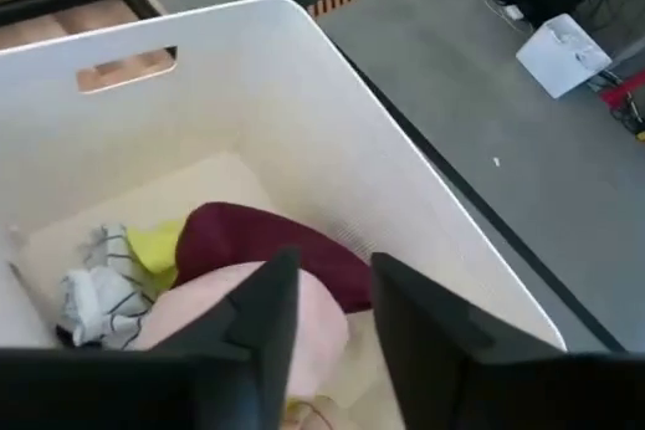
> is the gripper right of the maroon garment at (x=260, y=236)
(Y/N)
Y.
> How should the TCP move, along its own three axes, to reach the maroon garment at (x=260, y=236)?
Left 4.0 cm, down 8.0 cm, forward 20.1 cm.
